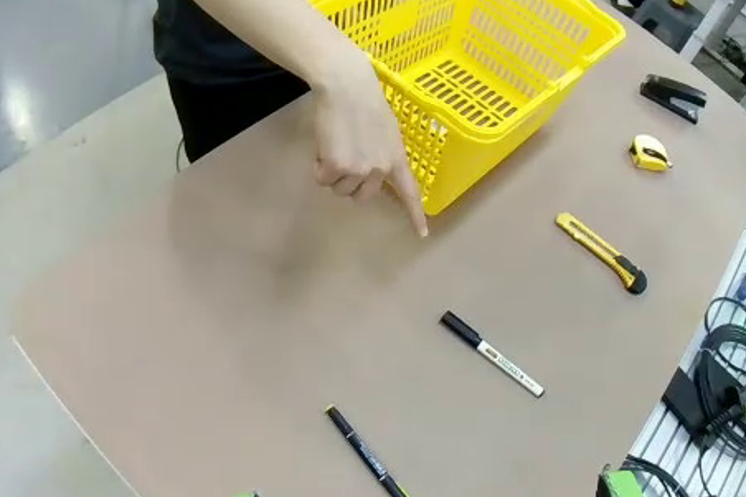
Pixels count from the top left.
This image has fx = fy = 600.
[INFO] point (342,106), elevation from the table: 8.3 in
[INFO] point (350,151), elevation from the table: 7.4 in
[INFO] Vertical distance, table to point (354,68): 9.1 in
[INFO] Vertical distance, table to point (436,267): 0.0 in
